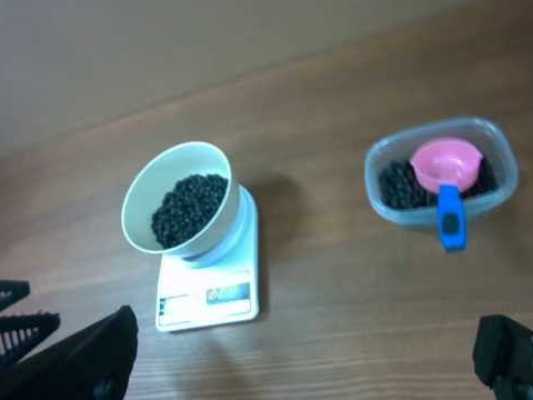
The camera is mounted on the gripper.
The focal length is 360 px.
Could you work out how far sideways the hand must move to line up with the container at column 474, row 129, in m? 0.190 metres right
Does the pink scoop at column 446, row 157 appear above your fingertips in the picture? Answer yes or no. Yes
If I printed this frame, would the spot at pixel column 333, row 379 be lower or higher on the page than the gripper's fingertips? Lower
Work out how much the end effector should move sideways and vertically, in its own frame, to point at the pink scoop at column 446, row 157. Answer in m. 0.162 metres right, 0.064 metres down
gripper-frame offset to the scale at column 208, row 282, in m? 0.143 metres left, 0.236 metres down, 0.326 metres forward
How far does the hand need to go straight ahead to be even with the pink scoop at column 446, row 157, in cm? 34.9 centimetres
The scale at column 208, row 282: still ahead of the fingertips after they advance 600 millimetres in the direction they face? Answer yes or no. No
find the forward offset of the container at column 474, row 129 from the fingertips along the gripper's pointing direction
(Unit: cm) 34.9 centimetres
